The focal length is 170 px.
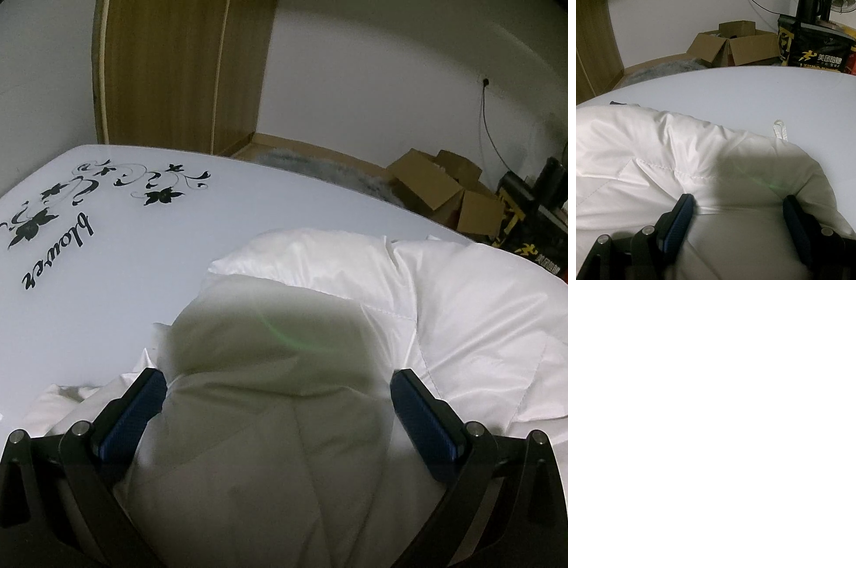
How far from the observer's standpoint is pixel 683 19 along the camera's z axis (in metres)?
1.123

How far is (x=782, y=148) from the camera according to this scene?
0.121 meters

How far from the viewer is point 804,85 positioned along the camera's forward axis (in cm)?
23.4

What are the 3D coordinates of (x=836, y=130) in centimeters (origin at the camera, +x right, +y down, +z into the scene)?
(14.6, -1.5, 16.7)

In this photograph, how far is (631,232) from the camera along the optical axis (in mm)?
103

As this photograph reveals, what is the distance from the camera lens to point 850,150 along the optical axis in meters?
0.147

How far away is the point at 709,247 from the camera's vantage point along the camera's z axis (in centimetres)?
9.0

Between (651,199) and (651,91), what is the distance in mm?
187

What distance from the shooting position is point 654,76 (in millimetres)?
1127

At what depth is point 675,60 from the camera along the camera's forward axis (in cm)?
130.1

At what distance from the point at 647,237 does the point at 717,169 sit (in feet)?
0.238

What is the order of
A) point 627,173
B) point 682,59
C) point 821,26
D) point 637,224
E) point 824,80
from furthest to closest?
point 682,59
point 821,26
point 824,80
point 627,173
point 637,224

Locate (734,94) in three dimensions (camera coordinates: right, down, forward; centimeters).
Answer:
(2.4, -6.2, 22.3)

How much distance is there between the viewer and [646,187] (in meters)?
0.129

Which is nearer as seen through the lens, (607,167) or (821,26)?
(607,167)

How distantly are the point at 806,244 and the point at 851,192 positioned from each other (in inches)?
4.02

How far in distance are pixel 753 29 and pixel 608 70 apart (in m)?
1.151

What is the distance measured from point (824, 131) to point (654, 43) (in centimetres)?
153.6

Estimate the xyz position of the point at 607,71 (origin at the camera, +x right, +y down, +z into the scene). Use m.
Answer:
(-0.887, -0.569, 1.077)

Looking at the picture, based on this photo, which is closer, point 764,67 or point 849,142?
point 849,142

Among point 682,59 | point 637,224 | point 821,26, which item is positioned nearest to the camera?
point 637,224

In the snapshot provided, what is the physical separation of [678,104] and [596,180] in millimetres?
137
